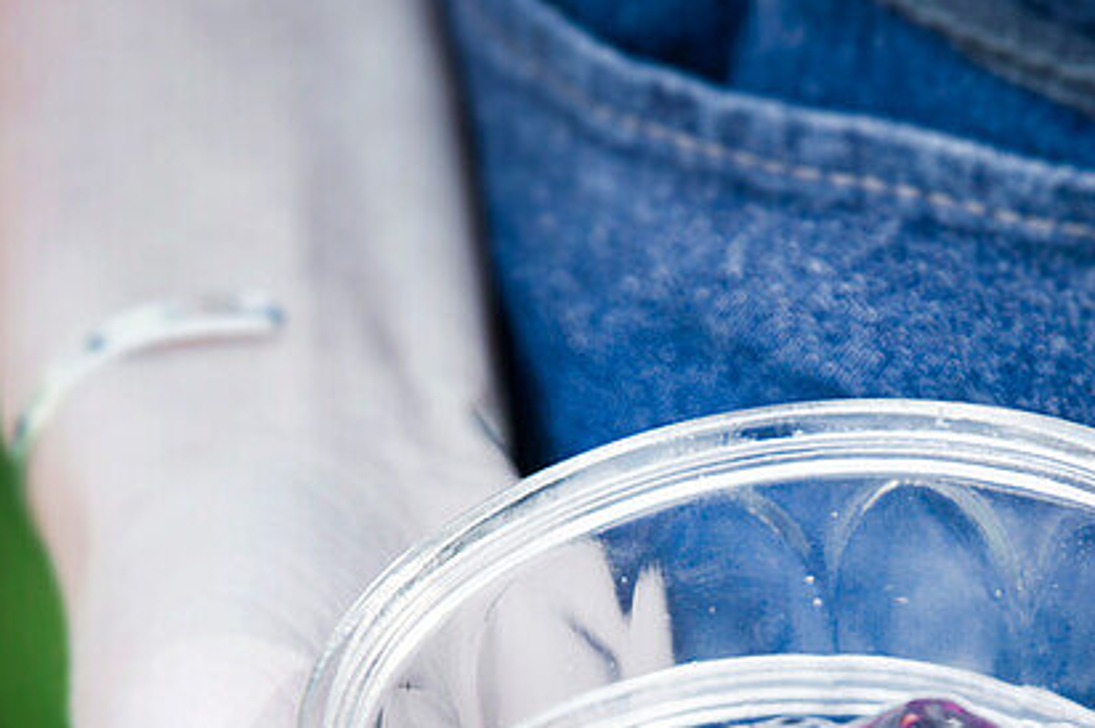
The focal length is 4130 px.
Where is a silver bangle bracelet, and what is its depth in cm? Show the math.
Position in the image: (142, 338)
Edges: (6, 439), (267, 293)
Size in the image = sqrt((267 - 6)^2 + (439 - 293)^2) = 299 px
Physical size ≈ 3.6 cm
Distance from the camera = focal length * physical size / size in the image = 4130 * 3.6 / 299 = 49.7 cm
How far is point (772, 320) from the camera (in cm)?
45.0
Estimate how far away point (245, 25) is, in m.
0.524
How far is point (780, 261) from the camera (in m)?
0.449
